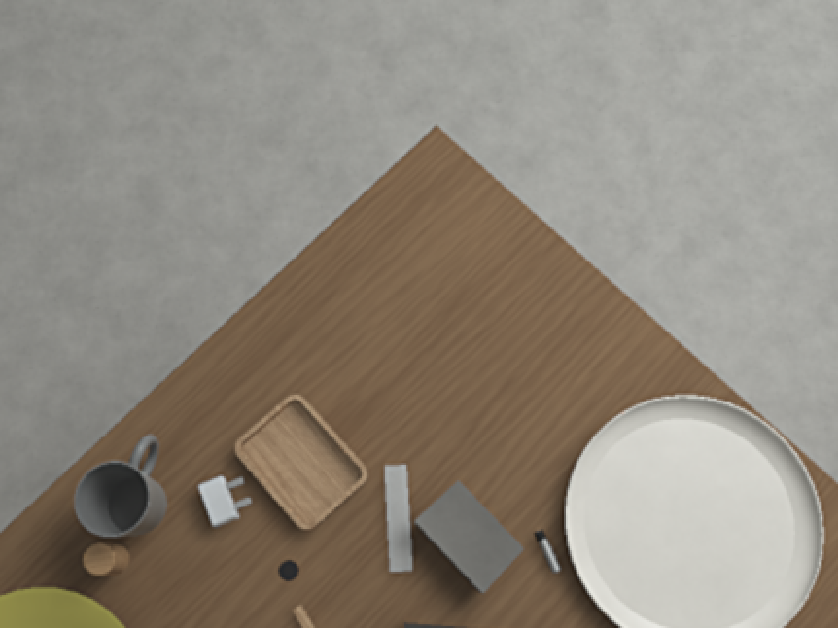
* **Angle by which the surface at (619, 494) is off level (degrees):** 0
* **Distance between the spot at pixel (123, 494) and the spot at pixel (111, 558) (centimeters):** 8
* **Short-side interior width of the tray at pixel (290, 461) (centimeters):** 8
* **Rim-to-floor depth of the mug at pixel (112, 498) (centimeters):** 8
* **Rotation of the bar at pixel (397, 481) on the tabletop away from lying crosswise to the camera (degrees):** 87
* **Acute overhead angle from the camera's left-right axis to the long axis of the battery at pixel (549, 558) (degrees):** 67
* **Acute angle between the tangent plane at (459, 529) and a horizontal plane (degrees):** 30
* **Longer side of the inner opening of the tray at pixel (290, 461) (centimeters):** 11
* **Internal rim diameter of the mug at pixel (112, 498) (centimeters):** 7
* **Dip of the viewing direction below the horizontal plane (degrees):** 73
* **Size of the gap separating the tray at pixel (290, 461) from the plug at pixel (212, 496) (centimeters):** 1
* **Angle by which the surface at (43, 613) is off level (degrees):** 21
